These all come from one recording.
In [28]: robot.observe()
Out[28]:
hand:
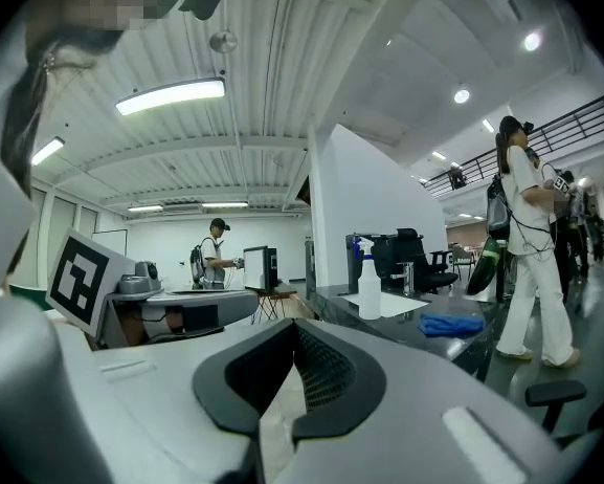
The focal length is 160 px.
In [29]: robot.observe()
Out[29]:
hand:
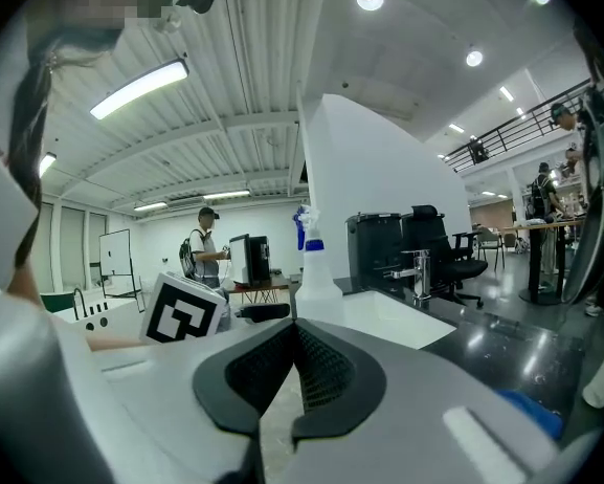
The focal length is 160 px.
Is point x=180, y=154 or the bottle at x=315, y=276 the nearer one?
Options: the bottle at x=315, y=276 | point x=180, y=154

the bottle at x=315, y=276

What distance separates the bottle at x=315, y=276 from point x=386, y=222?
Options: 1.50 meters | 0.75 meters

1.50 meters

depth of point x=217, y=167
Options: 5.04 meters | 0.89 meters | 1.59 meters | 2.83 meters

2.83 meters

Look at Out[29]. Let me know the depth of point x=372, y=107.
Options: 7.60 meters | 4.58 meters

4.58 meters

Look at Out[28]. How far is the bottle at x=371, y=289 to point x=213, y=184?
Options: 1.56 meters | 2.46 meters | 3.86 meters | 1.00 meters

3.86 meters

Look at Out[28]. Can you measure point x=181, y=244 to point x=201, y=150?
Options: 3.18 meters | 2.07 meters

3.18 meters

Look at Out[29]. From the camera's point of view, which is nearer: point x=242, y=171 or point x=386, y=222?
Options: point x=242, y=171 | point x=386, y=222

point x=386, y=222

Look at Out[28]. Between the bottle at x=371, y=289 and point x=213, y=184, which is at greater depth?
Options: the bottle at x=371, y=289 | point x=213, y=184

point x=213, y=184

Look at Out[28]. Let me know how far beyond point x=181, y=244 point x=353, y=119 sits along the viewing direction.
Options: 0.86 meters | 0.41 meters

0.86 meters

